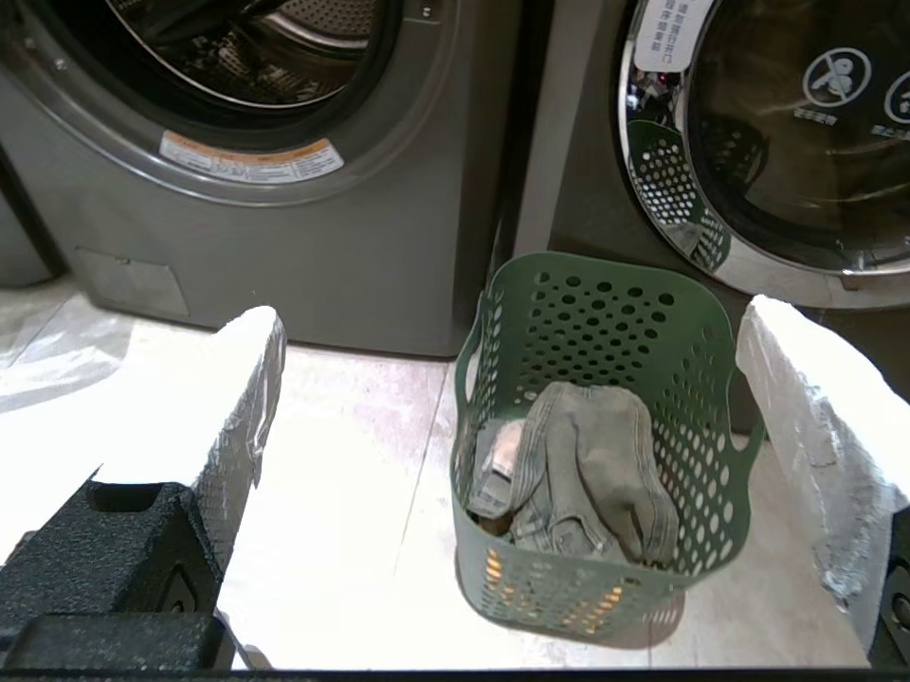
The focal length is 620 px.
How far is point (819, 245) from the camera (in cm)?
71.3
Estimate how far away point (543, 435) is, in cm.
78.2
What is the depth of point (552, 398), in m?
0.83
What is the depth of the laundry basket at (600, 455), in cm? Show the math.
Physical size ≈ 45.7 cm
Edge pixels: (572, 636), (631, 267)
Size in pixels = √((631 − 572)² + (636 − 267)²) = 374 px
Depth = focal length × physical size / size in pixels = 620 × 45.7 / 374 = 75.8 cm
